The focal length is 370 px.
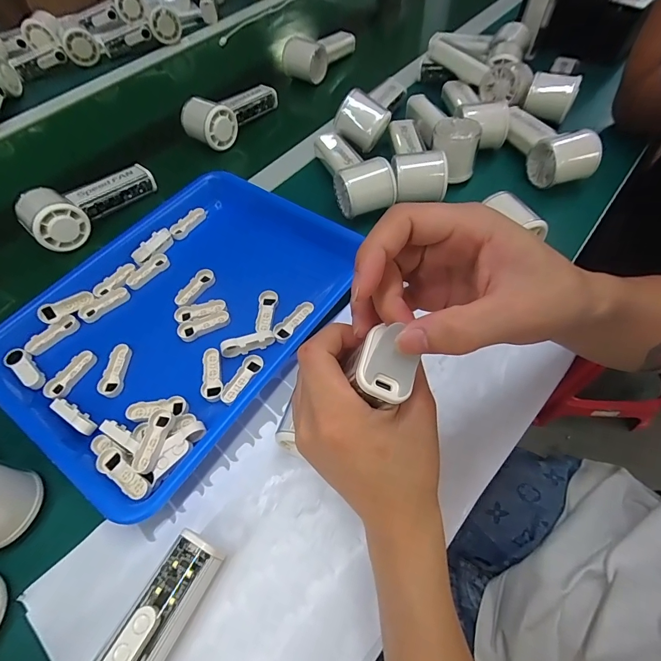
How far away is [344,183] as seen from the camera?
1.347 ft

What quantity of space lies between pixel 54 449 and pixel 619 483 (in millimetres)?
537

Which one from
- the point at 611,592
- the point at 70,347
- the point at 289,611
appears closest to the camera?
the point at 289,611

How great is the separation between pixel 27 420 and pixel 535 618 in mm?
460

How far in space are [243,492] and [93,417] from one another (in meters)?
0.152

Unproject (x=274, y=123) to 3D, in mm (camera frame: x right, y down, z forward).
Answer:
(-89, -334, 598)

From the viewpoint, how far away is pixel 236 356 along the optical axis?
1.166ft

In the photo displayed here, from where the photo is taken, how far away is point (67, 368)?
344 millimetres

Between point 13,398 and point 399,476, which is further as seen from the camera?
point 13,398

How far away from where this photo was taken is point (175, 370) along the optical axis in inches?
14.03

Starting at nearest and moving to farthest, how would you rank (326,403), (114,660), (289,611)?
1. (326,403)
2. (114,660)
3. (289,611)

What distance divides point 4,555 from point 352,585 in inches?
10.12

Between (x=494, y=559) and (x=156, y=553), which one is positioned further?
(x=494, y=559)

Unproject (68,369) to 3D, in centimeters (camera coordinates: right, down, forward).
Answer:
(-24.3, 3.6, 34.4)

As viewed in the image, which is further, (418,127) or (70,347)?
(418,127)

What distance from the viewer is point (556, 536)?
37.2cm

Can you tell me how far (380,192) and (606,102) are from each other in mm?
439

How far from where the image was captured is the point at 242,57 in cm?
73.6

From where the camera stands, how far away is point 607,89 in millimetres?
580

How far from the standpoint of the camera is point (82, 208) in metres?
0.443

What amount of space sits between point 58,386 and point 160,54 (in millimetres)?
690

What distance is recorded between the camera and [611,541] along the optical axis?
1.161 feet

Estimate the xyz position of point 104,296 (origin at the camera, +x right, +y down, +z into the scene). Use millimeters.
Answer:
(-238, -36, 390)
